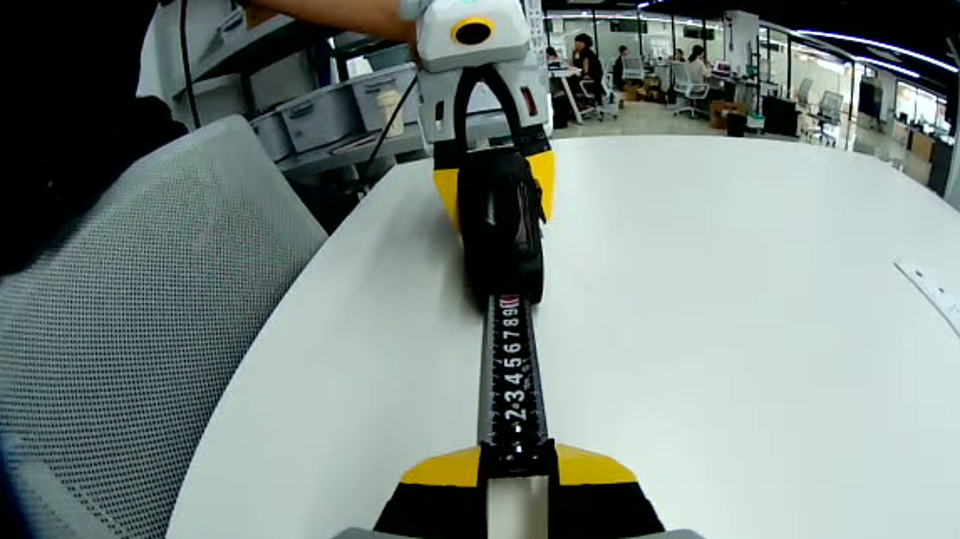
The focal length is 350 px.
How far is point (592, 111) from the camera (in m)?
4.068
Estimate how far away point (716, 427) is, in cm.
13.2
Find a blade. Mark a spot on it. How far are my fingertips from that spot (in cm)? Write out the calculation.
Where the fingertips would meet: pixel (532, 444), depth ~ 12.5 cm
Blade: pixel (513, 436), depth ~ 12.5 cm
Forward = object depth - fingertip depth = 12.5 - 12.5 = 0.0 cm
Right of the fingertips ~ -0.7 cm
Down from the fingertips ~ -0.4 cm
Total distance = sqrt(forward**2 + right**2 + down**2) = sqrt(0.0**2 + (-0.7)**2 + (-0.4)**2) = 0.8 cm
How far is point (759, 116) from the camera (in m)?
3.412
